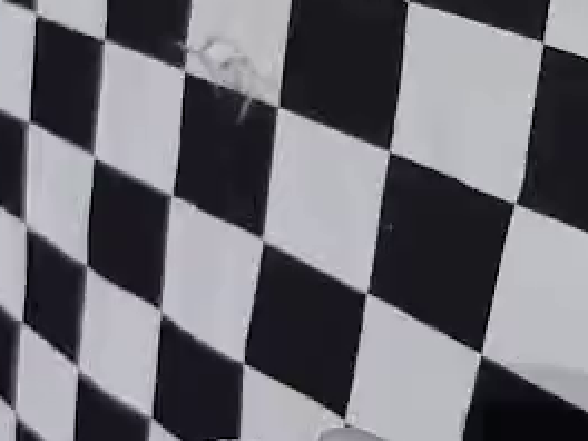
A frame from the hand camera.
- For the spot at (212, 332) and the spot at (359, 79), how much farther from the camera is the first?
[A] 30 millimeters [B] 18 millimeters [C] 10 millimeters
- [A]
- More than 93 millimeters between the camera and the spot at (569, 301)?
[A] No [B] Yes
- [B]
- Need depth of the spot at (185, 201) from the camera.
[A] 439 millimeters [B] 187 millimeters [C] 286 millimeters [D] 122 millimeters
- [B]
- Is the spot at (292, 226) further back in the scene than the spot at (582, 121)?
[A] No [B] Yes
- [B]
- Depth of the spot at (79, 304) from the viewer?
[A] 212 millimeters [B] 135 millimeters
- [A]
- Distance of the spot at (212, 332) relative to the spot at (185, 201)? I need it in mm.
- 21 millimeters
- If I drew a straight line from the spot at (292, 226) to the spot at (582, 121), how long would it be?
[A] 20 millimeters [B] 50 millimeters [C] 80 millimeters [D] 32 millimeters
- [B]
